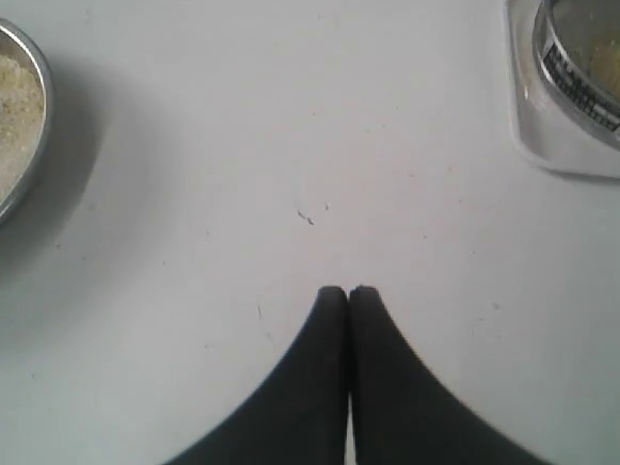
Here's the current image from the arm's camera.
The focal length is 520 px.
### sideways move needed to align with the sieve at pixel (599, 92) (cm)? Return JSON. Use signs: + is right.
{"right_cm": 17.7}

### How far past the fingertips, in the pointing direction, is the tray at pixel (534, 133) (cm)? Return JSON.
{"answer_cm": 28.9}

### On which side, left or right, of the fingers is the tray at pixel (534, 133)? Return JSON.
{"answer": "right"}

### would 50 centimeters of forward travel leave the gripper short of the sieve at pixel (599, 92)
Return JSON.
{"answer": false}

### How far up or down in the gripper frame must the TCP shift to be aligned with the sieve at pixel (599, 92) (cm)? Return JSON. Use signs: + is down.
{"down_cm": -0.4}

